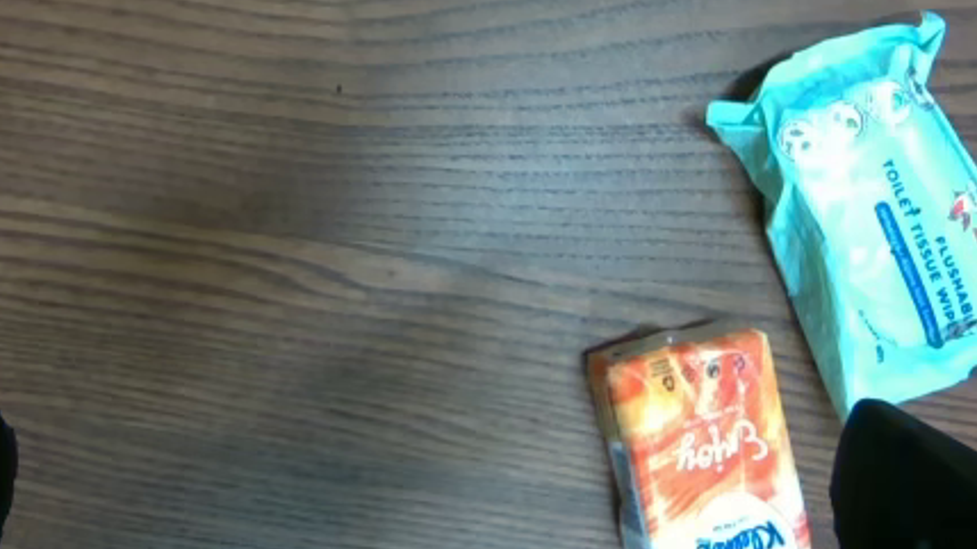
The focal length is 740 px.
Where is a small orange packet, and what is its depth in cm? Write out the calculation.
Position in the image: (684, 383)
Edge pixels: (616, 478), (786, 442)
Size in pixels = √((786 - 616)² + (478 - 442)²) = 174 px
Actual size ≈ 5.3 cm
Depth = focal length · actual size / size in pixels = 740 · 5.3 / 174 = 22.5 cm
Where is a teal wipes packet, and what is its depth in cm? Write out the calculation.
Position in the image: (921, 297)
Edge pixels: (814, 45), (951, 383)
Size in pixels = √((951 - 814)² + (383 - 45)²) = 365 px
Actual size ≈ 11.6 cm
Depth = focal length · actual size / size in pixels = 740 · 11.6 / 365 = 23.5 cm
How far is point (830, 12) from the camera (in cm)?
25.8
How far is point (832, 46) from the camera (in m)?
0.247
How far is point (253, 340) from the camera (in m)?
0.252
